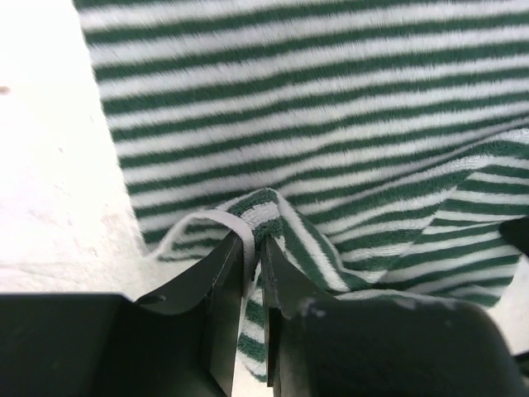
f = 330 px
The striped cloth located at column 369, row 117 — how far ahead of the fingertips along the approach axis, in m? Digits only.
0.092
lateral offset of the striped cloth located at column 369, row 117 from the gripper fingers, in m? Digits only. Count right as positive.
+0.072
